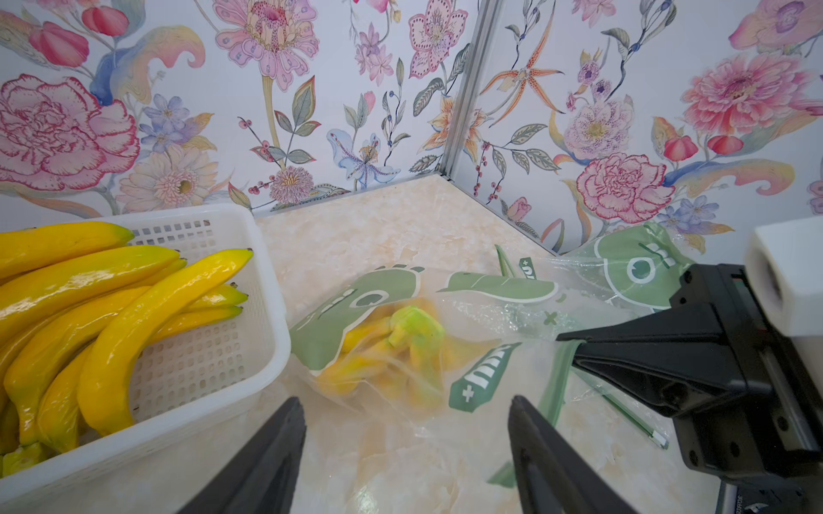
Pulling the yellow banana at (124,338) to centre it in the picture: is the trailing edge its left or right side?
=> Left
Moving sideways, through which edge could the yellow banana leave the frame after the shorter trip: left or right?
=> Left
